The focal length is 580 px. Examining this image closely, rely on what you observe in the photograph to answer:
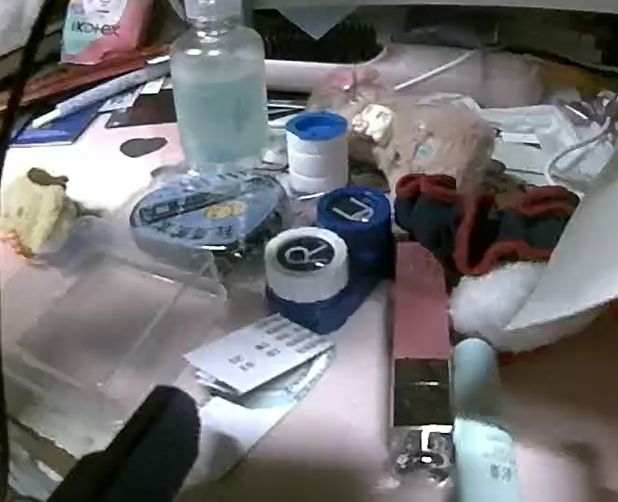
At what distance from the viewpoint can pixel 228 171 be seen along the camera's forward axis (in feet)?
0.89

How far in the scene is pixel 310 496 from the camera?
15.4 centimetres

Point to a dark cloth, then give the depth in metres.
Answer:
[489,226], 0.180 metres

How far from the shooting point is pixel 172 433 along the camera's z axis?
4.07 inches

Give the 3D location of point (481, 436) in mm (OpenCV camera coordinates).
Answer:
(47, 53, 151)

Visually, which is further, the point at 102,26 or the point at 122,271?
the point at 102,26

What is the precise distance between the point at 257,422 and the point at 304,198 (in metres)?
0.12

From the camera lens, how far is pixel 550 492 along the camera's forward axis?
0.471ft

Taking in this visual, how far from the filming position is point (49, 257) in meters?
0.25

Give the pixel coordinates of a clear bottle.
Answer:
[218,77]

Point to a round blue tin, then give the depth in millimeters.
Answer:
(208,212), 239 millimeters

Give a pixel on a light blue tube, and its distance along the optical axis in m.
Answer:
(489, 488), 0.140 m

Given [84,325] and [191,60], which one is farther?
[191,60]

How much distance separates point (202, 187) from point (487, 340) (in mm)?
145

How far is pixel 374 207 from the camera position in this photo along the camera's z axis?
22.2cm

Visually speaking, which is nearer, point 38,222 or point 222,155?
point 38,222

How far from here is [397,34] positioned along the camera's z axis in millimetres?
373

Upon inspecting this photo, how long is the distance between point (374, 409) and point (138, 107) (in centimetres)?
28.3

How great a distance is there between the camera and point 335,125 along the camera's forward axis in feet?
0.88

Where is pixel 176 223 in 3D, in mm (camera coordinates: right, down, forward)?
(-55, -11, 233)
